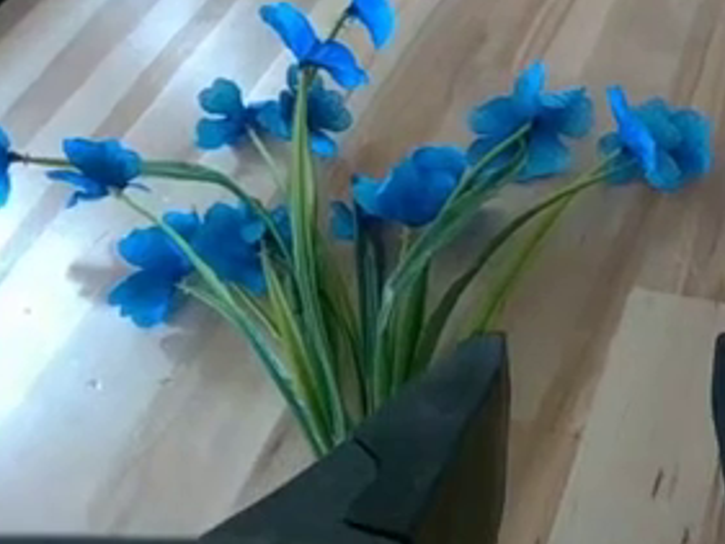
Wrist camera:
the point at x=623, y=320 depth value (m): 0.232
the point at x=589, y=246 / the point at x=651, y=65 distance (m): 0.086
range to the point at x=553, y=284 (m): 0.248
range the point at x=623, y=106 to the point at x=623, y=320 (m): 0.065
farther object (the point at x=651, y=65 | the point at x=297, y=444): point at x=651, y=65
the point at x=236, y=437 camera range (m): 0.258
